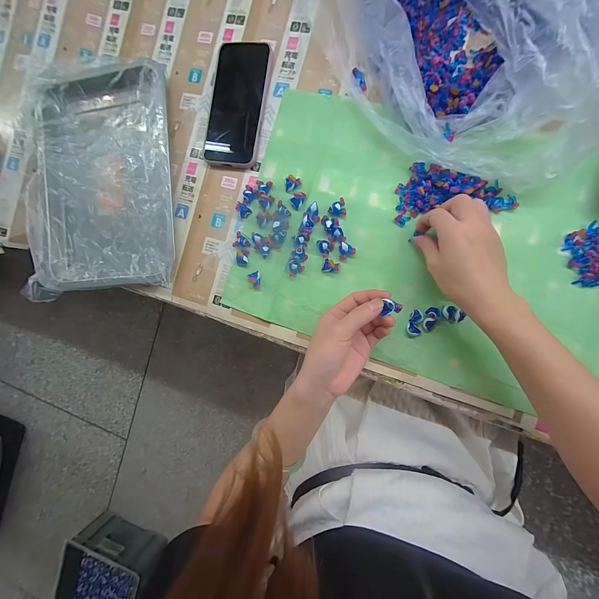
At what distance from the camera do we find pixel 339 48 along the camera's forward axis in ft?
1.073

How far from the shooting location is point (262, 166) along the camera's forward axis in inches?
14.01

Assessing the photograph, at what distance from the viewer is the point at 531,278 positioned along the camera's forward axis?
29.4 cm

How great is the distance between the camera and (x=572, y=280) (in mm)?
287

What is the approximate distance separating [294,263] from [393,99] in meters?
0.217

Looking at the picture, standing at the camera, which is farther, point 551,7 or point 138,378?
point 138,378

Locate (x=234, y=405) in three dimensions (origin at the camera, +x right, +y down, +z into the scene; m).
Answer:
(-0.289, 0.469, 1.165)

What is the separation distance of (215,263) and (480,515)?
1.366ft

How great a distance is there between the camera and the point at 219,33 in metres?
0.372

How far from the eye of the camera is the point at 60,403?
140.4 cm

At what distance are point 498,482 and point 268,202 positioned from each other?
1.556 feet

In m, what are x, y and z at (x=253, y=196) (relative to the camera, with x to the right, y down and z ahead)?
(-0.062, -0.137, 0.351)

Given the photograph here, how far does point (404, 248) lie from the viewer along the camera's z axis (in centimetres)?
31.8

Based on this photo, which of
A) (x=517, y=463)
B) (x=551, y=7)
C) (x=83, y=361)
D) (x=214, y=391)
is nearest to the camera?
(x=551, y=7)

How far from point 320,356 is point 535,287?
0.256 metres

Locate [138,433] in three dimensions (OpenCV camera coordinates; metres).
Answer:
(-0.792, 0.655, 1.288)

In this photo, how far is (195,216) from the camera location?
0.372 metres

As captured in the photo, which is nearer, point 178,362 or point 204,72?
point 204,72

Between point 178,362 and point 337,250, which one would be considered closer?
point 337,250

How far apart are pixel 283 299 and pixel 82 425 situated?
1611mm

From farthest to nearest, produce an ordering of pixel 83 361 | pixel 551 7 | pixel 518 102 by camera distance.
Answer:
pixel 83 361, pixel 518 102, pixel 551 7

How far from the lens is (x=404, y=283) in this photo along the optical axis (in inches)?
12.46

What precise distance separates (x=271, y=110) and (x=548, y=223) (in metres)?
0.364
